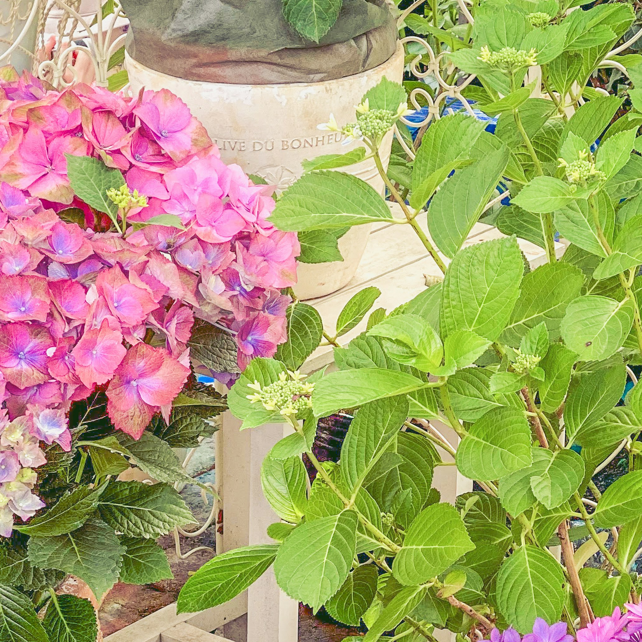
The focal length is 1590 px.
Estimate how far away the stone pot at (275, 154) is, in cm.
187.2
